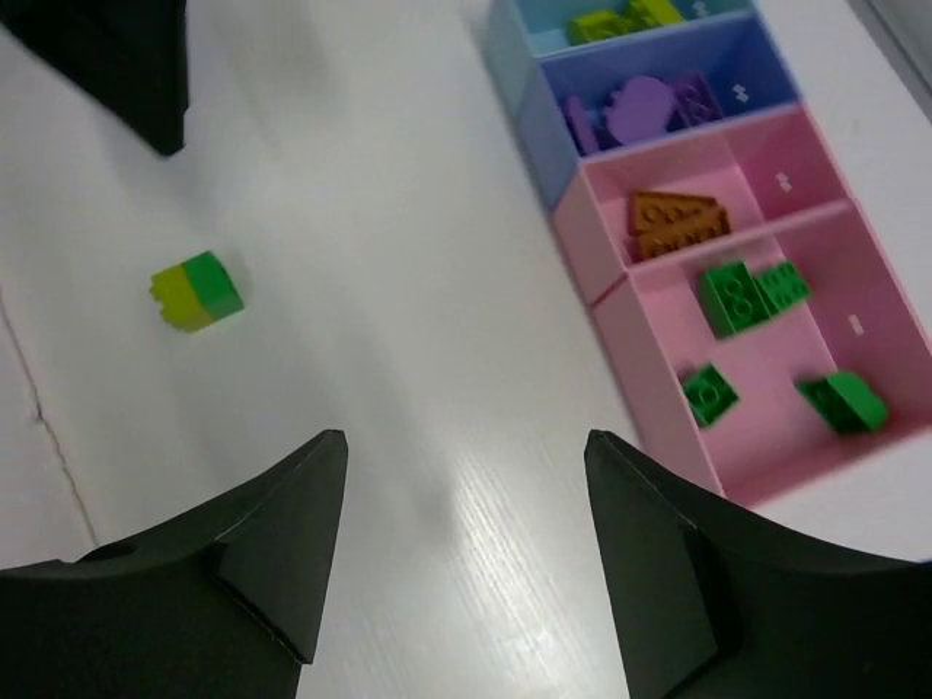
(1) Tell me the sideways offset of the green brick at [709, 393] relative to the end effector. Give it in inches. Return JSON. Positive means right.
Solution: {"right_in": 6.2}
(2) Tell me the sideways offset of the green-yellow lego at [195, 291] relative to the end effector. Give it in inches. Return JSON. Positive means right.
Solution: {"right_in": -6.5}
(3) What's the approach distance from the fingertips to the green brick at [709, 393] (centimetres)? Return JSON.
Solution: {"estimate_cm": 14.7}
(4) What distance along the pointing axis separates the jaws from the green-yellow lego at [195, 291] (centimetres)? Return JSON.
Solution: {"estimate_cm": 17.3}
